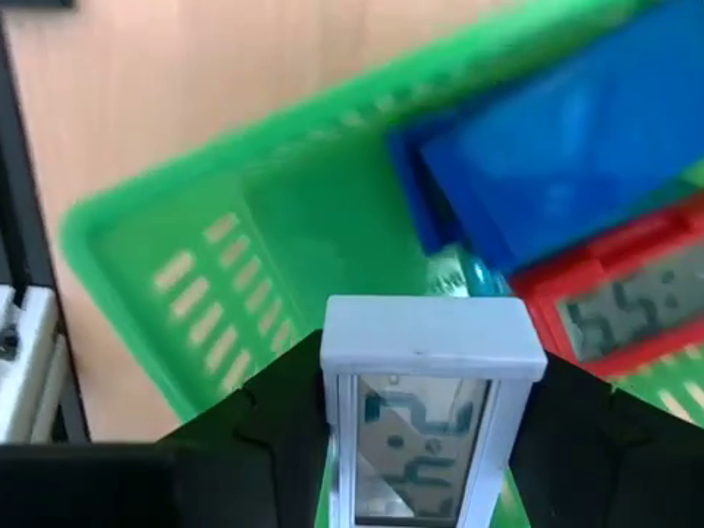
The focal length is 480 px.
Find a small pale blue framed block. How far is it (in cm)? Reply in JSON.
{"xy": [427, 385], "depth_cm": 7.6}
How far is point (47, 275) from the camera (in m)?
0.140
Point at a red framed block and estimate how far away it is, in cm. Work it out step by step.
Pixel: (654, 299)
Edge pixels: (643, 216), (691, 343)
Size in pixels = √((691 − 643)² + (343 − 216)²) = 136 px
Real size ≈ 3.3 cm
Distance = focal length × real size ÷ size in pixels = 480 × 3.3 ÷ 136 = 11.6 cm
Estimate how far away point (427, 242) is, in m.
0.120
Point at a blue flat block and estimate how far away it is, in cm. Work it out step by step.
Pixel: (581, 140)
Edge pixels: (539, 75), (612, 224)
Size in pixels = √((612 − 539)² + (224 − 75)²) = 166 px
Real size ≈ 3.6 cm
Distance = focal length × real size ÷ size in pixels = 480 × 3.6 ÷ 166 = 10.4 cm
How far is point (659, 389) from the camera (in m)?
0.136
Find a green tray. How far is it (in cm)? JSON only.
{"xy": [258, 220], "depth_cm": 13.6}
